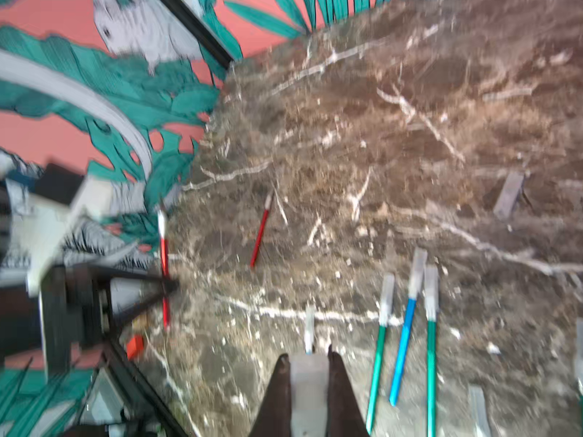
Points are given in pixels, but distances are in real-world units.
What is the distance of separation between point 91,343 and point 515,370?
13.63 inches

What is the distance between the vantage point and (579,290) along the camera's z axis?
18.0cm

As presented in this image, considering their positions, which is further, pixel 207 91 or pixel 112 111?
pixel 207 91

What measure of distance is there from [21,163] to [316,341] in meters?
0.582

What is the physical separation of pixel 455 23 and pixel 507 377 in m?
0.391

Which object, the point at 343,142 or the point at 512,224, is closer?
the point at 512,224

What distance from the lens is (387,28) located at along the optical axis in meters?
0.393

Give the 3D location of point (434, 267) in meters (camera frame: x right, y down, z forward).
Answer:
(0.146, 0.047, 0.239)

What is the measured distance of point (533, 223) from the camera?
0.210m

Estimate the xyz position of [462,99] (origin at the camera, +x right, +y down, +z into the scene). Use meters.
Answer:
(0.205, -0.132, 0.284)

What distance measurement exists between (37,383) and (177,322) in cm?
33.0

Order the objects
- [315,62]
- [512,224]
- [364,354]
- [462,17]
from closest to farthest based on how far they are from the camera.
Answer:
[512,224]
[364,354]
[462,17]
[315,62]

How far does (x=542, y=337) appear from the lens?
0.603 feet

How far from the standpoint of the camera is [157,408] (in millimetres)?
420

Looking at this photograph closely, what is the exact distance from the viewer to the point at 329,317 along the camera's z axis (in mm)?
295

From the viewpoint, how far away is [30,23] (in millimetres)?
453

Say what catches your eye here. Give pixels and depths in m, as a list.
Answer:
- translucent protective cap (309, 382): 0.078 m

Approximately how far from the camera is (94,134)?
0.535 metres
